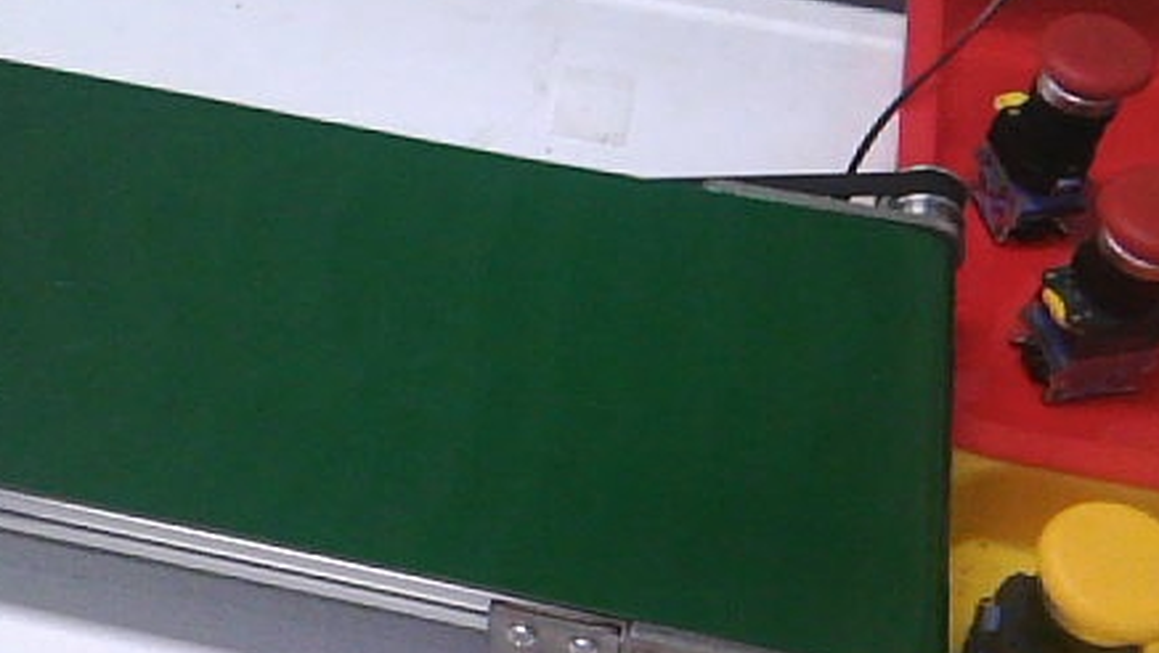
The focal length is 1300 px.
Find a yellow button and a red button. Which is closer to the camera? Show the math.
Yellow button: at (1117, 572), depth ≈ 31.7 cm
Red button: at (1094, 54), depth ≈ 42.2 cm
Compare the depths: 31.7 < 42.2
Closer: yellow button
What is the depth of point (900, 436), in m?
0.35
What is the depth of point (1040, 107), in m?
0.44
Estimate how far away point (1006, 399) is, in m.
0.44
